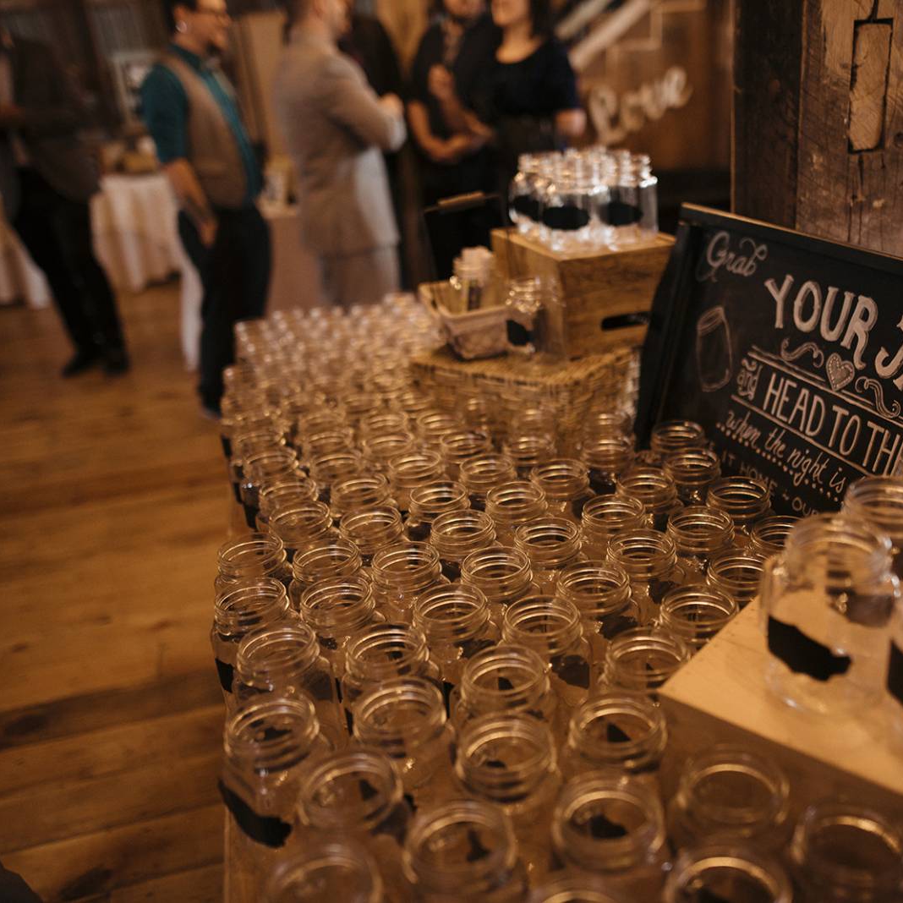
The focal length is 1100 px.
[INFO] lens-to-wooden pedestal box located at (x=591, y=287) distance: 1.4 metres
